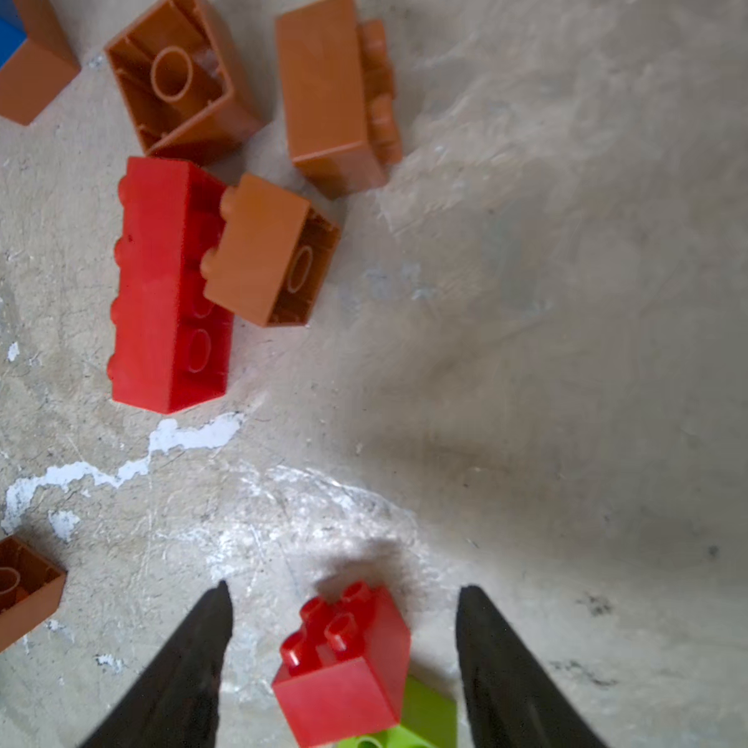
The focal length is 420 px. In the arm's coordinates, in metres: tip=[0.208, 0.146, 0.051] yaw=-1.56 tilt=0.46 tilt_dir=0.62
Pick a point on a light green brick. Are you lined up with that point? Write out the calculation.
Light green brick: pixel (426, 712)
Going straight down, the gripper lands at: (378, 525)
Error right in the image ~ 0.017 m
Error up in the image ~ -0.052 m
Image right, in the arm's axes = (cos(yaw), sin(yaw)) = (cos(-1.56), sin(-1.56)) = (0.011, -1.000)
Image up, in the arm's axes = (-sin(yaw), cos(yaw)) = (1.000, 0.011)
Move = error right * image right + error up * image up = 0.017 * (0.011, -1.000) + (-0.052) * (1.000, 0.011) = (-0.052, -0.018) m
New position = tip + move = (0.208, 0.146) + (-0.052, -0.018) = (0.156, 0.128) m
Length of the move = sqrt((-0.052)**2 + (-0.018)**2) = 0.055 m
Lined up (within 0.02 m)? 0.055 >= 0.02, so no
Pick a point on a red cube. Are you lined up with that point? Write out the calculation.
Red cube: pixel (343, 667)
Going straight down, the gripper lands at: (378, 525)
Error right in the image ~ -0.003 m
Error up in the image ~ -0.025 m
Image right, in the arm's axes = (cos(yaw), sin(yaw)) = (cos(-1.56), sin(-1.56)) = (0.011, -1.000)
Image up, in the arm's axes = (-sin(yaw), cos(yaw)) = (1.000, 0.011)
Move = error right * image right + error up * image up = -0.003 * (0.011, -1.000) + (-0.025) * (1.000, 0.011) = (-0.025, 0.003) m
New position = tip + move = (0.208, 0.146) + (-0.025, 0.003) = (0.183, 0.149) m
Length of the move = sqrt((-0.025)**2 + 0.003**2) = 0.025 m
Lined up (within 0.02 m)? 0.025 >= 0.02, so no
